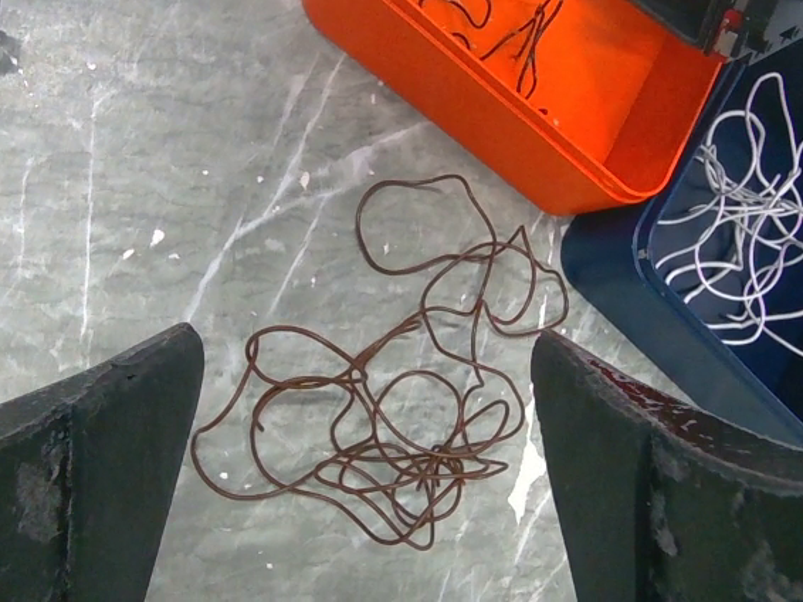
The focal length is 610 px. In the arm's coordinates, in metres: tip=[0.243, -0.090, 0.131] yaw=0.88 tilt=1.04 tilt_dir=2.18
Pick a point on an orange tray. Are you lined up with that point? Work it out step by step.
Orange tray: at (578, 118)
Going straight down, the gripper lands at: (256, 330)
Error right in the image ≈ 0.169 m
Error up in the image ≈ 0.116 m
Image right, in the arm's axes = (cos(yaw), sin(yaw)) = (cos(0.88), sin(0.88)) = (0.637, 0.771)
Image up, in the arm's axes = (-sin(yaw), cos(yaw)) = (-0.771, 0.637)
Move = error right × image right + error up × image up = 0.169 × (0.637, 0.771) + 0.116 × (-0.771, 0.637) = (0.018, 0.204) m
New position = tip + move = (0.243, -0.090) + (0.018, 0.204) = (0.261, 0.114) m
Length of the move = √(0.018² + 0.204²) = 0.205 m
Lined up (within 0.02 m)? 0.205 ≥ 0.02, so no
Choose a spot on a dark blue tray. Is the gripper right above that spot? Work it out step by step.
Dark blue tray: at (748, 385)
Going straight down, the gripper lands at: (256, 330)
Error right in the image ≈ 0.231 m
Error up in the image ≈ -0.024 m
Image right, in the arm's axes = (cos(yaw), sin(yaw)) = (cos(0.88), sin(0.88)) = (0.637, 0.771)
Image up, in the arm's axes = (-sin(yaw), cos(yaw)) = (-0.771, 0.637)
Move = error right × image right + error up × image up = 0.231 × (0.637, 0.771) + (-0.024) × (-0.771, 0.637) = (0.166, 0.163) m
New position = tip + move = (0.243, -0.090) + (0.166, 0.163) = (0.409, 0.073) m
Length of the move = √(0.166² + 0.163²) = 0.233 m
Lined up (within 0.02 m)? 0.233 ≥ 0.02, so no
